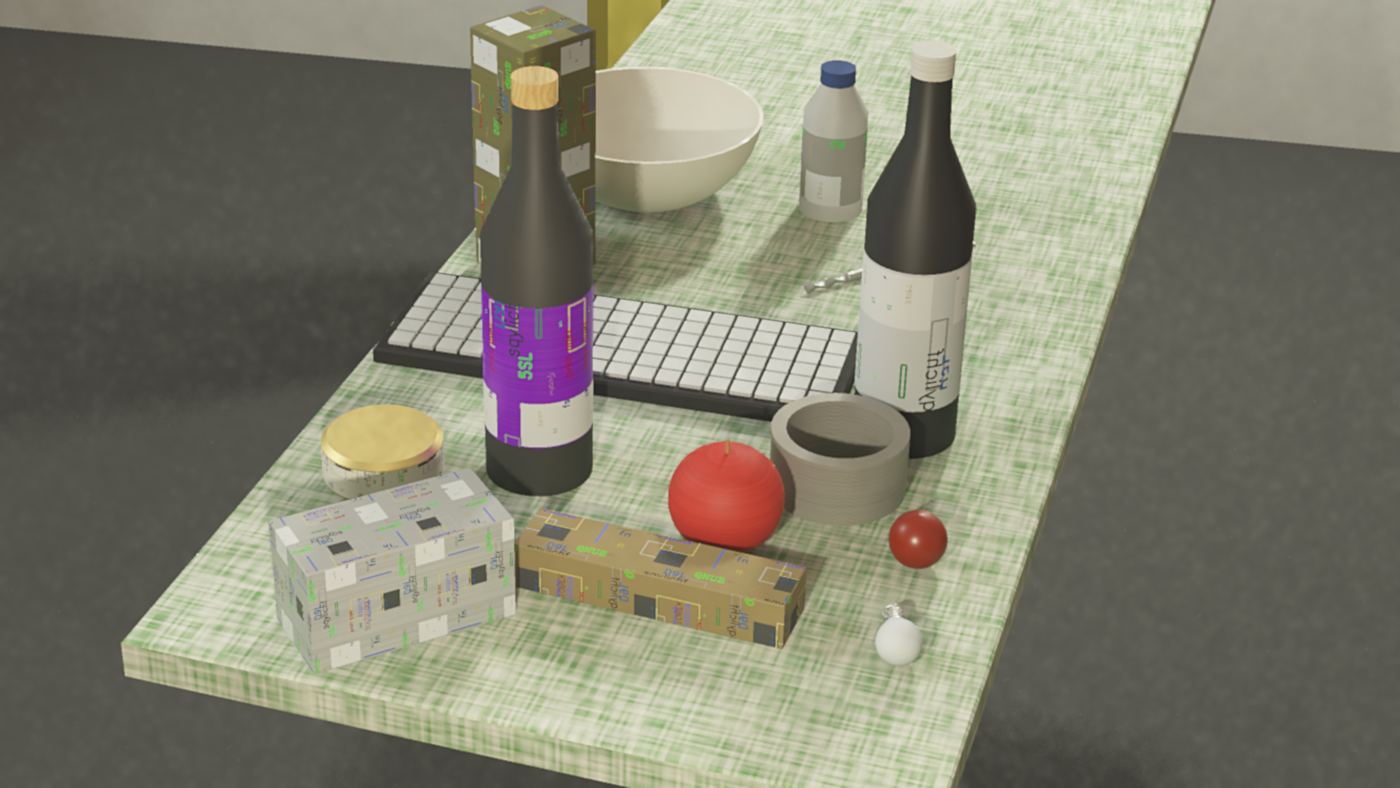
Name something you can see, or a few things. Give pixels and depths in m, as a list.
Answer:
- bowl (669, 131): 2.141 m
- bottle (537, 309): 1.600 m

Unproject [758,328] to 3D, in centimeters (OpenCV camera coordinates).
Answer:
(4.5, -5.0, 185.4)

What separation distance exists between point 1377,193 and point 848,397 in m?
2.558

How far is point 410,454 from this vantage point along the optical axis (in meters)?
1.656

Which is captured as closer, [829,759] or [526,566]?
[829,759]

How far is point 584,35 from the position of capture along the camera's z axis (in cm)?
186.0

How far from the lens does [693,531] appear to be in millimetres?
1591

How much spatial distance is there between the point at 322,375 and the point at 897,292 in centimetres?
190.0

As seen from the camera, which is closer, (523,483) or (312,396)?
(523,483)

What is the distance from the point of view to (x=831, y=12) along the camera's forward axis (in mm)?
2450

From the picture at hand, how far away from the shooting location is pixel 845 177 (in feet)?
6.654

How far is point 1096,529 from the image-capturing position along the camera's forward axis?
3151 millimetres

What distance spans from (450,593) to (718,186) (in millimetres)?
613

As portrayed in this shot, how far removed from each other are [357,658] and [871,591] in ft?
1.115

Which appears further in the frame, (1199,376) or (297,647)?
(1199,376)

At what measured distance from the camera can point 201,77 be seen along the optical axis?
14.166 feet

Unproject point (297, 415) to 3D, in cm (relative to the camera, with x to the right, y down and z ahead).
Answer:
(-55.9, 3.0, 334.5)

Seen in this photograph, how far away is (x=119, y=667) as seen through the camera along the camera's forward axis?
2852mm
